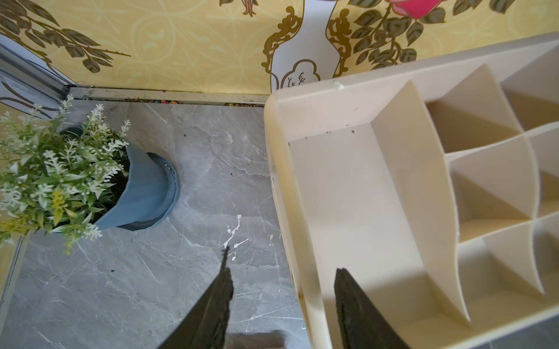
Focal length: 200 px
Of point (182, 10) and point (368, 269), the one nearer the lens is point (368, 269).
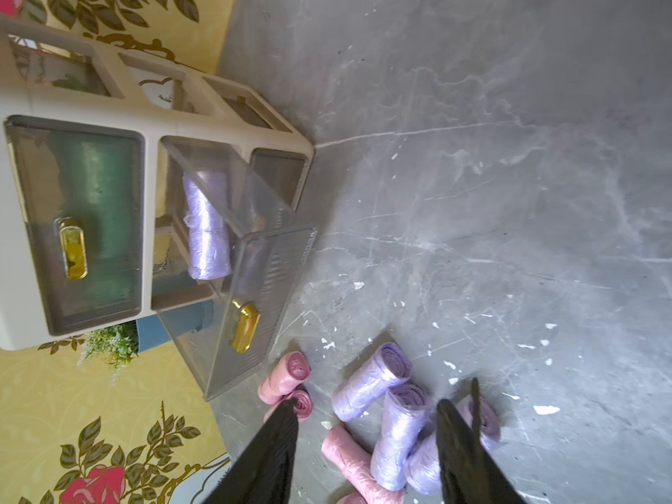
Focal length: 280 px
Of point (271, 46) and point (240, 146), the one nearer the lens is point (240, 146).
